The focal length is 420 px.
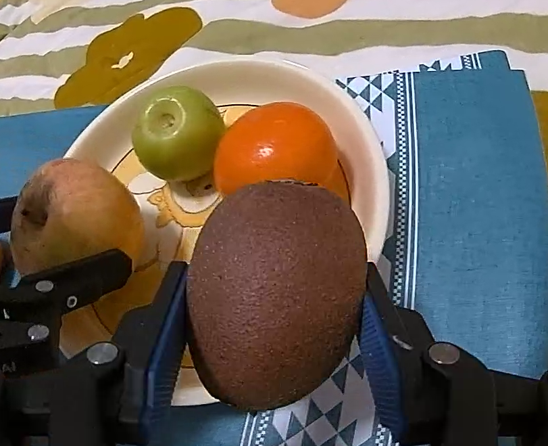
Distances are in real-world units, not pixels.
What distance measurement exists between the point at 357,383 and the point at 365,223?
73 millimetres

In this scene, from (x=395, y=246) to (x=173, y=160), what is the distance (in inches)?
4.74

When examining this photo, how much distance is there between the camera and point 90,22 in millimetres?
752

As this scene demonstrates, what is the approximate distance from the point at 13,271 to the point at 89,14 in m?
0.75

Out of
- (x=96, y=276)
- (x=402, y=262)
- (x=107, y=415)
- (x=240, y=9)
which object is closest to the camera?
(x=107, y=415)

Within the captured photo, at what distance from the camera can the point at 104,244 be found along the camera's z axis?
0.559ft

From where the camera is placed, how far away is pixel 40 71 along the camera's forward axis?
73.8 centimetres

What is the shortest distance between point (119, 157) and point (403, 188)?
0.18m

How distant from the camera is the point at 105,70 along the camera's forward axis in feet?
2.14

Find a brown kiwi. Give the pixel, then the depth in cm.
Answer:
[279, 296], 9.2 cm

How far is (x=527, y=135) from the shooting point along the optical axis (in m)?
0.19

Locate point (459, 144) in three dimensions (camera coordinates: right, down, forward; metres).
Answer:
(0.100, -0.040, 0.205)

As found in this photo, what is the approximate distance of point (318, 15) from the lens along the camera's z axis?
1.872 ft

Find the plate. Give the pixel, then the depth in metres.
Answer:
(370,161), 0.184 metres

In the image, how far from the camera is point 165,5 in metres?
0.67

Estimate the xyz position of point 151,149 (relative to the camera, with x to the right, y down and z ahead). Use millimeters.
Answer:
(-65, -37, 209)

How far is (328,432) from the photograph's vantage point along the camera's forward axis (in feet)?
0.55

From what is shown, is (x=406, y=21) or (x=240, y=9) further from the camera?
(x=240, y=9)

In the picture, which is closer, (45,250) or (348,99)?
(45,250)
